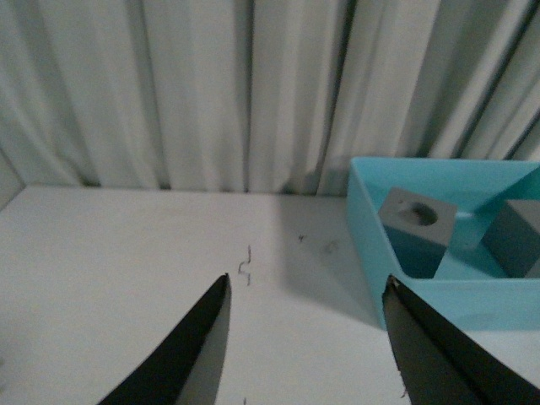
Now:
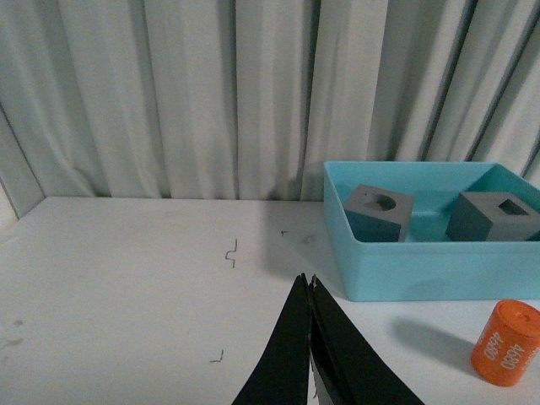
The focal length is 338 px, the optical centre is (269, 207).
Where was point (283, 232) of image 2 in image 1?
[301, 237]
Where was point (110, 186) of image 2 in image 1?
[99, 175]
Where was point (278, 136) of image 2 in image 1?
[298, 125]
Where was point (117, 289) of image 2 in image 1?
[116, 314]
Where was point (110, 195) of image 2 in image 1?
[100, 184]
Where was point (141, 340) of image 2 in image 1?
hidden
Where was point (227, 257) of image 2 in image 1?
[240, 271]
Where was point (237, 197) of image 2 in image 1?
[246, 189]
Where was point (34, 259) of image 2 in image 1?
[15, 271]
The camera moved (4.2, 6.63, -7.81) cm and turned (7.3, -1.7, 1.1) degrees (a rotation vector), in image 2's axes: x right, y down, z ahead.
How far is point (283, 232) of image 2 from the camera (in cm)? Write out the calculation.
In image 1: (301, 237)
Lens distortion: small
Without the rotation = (301, 237) rotated by (-7.3, 1.7, -1.1) degrees = (313, 281)
Shift in y = 281 - 232 = 49 px
Pixels from centre = 281 - 207 = 74 px
Depth = (focal length * move down - pixels from centre * move ahead) / shift = (338 * 6.63 - 74 * (-7.81)) / 49 = (2240.94 - (-577.94)) / 49 = 2818.88 / 49 = 57.5 cm
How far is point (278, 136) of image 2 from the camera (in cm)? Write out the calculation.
In image 1: (298, 125)
Lens distortion: small
Without the rotation = (298, 125) rotated by (-7.3, 1.7, -1.1) degrees = (306, 169)
Shift in y = 169 - 136 = 33 px
Pixels from centre = 169 - 207 = -38 px
Depth = (focal length * move down - pixels from centre * move ahead) / shift = (338 * 6.63 - (-38) * (-7.81)) / 33 = (2240.94 - 296.78) / 33 = 1944.16 / 33 = 58.9 cm
